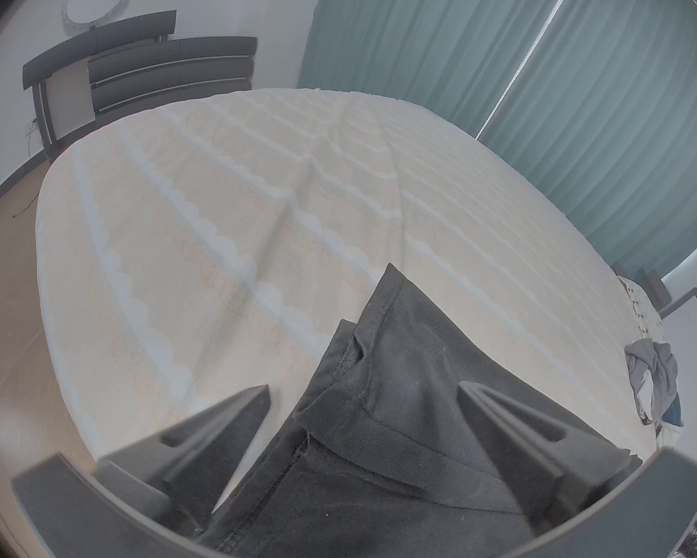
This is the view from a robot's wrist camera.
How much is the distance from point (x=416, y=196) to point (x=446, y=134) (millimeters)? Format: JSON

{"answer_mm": 587}

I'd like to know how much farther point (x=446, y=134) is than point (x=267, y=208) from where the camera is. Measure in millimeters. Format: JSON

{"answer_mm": 450}

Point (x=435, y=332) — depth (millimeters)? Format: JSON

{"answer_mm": 154}

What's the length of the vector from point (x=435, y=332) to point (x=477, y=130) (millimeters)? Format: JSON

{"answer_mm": 1529}

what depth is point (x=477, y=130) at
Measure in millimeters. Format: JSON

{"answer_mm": 1069}

